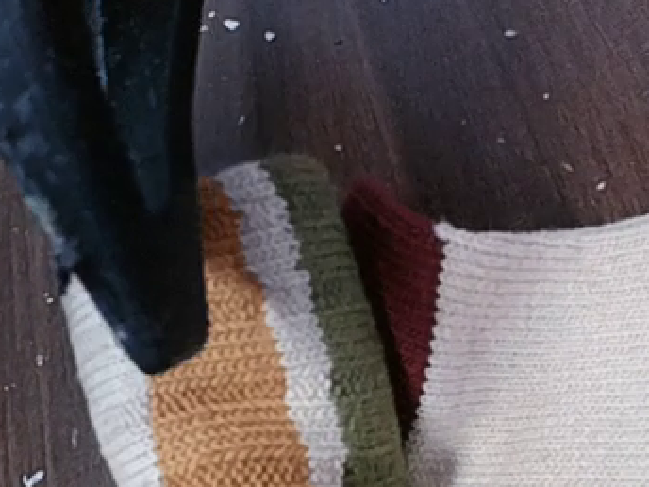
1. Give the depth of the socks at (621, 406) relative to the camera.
About 9.0 centimeters from the camera.
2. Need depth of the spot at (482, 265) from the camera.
Depth: 10.8 centimeters.
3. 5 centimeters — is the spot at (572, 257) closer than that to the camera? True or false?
False
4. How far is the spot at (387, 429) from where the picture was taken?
Somewhere near 9.0 centimeters.
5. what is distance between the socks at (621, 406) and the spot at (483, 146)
Looks like 5.7 centimeters.
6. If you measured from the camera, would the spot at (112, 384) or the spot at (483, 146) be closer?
The spot at (112, 384) sits closer.
